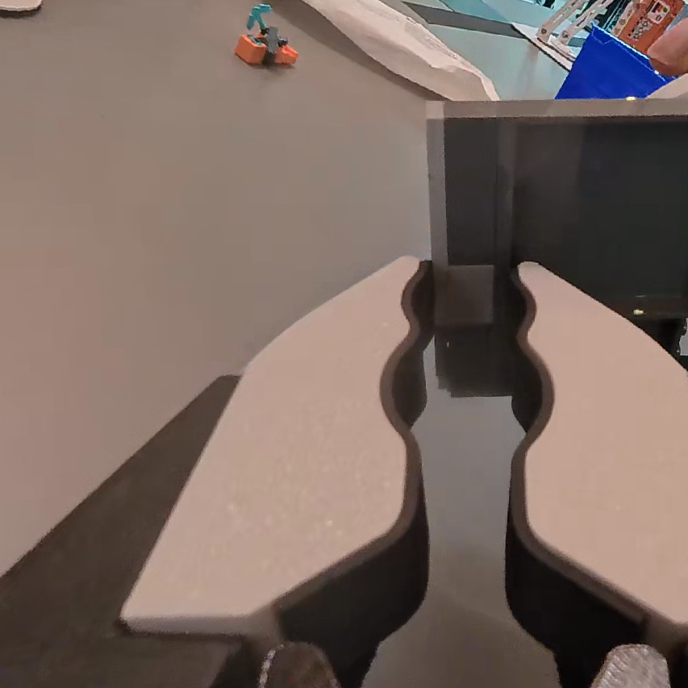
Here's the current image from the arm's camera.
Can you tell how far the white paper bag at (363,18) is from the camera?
about 49.8 centimetres
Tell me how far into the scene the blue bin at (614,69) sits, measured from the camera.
about 66.9 centimetres
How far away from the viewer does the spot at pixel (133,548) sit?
about 7.5 centimetres
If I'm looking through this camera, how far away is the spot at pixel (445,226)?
about 12.8 centimetres
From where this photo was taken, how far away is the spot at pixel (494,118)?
about 11.4 centimetres
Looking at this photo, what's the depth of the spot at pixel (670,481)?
about 7.3 centimetres
